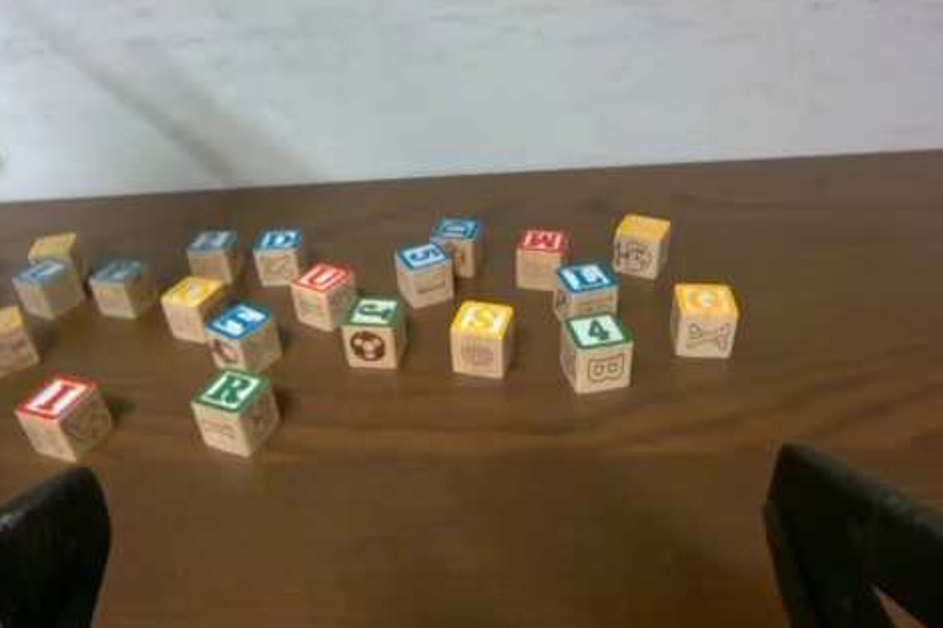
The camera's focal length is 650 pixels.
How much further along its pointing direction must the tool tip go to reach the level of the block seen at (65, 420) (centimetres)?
19.5 centimetres
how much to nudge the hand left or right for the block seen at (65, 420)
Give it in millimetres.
Left by 182 millimetres
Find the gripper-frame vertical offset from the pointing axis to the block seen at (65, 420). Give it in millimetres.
Down by 129 millimetres
